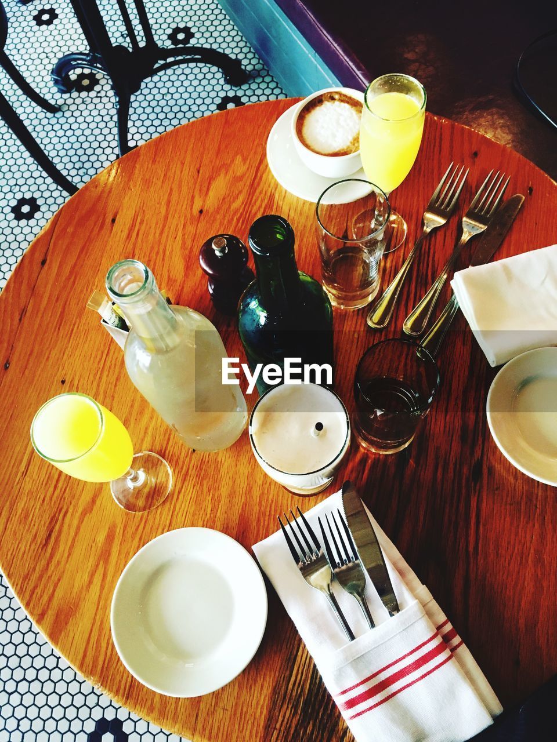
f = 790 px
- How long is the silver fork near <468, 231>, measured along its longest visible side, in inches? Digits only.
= 8.0
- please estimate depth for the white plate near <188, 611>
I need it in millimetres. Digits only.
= 721
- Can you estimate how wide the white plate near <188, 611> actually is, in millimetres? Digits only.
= 155
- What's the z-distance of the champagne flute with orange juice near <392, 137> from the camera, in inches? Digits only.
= 30.7
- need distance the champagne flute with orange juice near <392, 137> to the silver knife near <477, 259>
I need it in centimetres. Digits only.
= 16.7
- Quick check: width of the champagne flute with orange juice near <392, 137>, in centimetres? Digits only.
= 6.3
